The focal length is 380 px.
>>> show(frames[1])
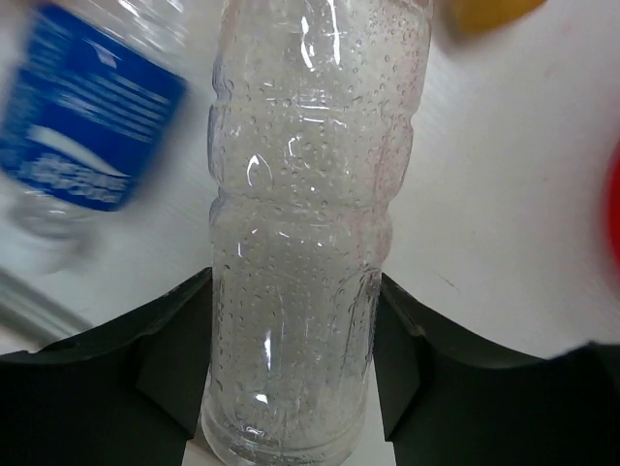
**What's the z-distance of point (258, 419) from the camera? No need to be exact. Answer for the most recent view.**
about 13 cm

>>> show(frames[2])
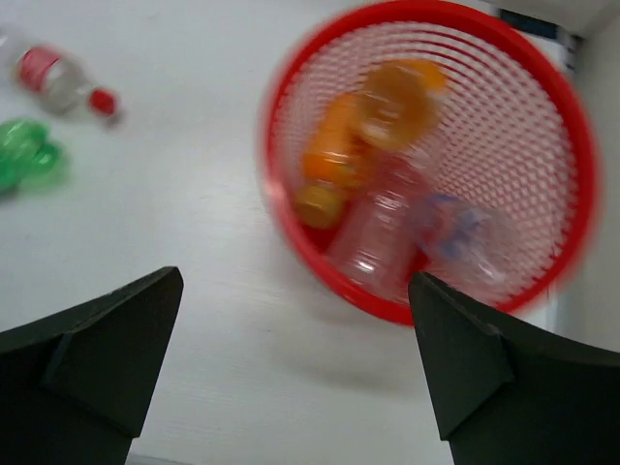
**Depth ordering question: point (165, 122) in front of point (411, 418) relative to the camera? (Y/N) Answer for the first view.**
N

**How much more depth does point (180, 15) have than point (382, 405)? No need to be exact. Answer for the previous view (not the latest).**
about 7 cm

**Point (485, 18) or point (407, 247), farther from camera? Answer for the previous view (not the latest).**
point (407, 247)

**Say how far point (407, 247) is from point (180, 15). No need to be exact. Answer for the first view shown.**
about 18 cm

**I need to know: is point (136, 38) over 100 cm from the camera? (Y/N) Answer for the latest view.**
N

